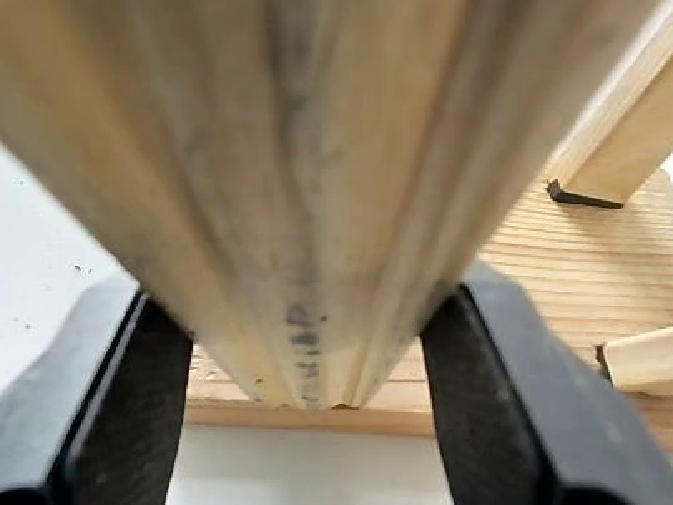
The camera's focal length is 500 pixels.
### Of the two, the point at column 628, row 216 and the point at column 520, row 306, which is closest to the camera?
The point at column 520, row 306

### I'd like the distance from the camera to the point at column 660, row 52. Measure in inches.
Approx. 7.7 in

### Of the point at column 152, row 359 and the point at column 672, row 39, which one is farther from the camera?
The point at column 672, row 39

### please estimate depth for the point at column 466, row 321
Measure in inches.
Approx. 2.8 in

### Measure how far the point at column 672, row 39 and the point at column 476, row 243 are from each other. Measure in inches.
Approx. 7.3 in

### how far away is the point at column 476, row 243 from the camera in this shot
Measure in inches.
Approx. 2.5 in

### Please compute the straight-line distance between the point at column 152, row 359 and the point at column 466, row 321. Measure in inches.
Approx. 1.7 in

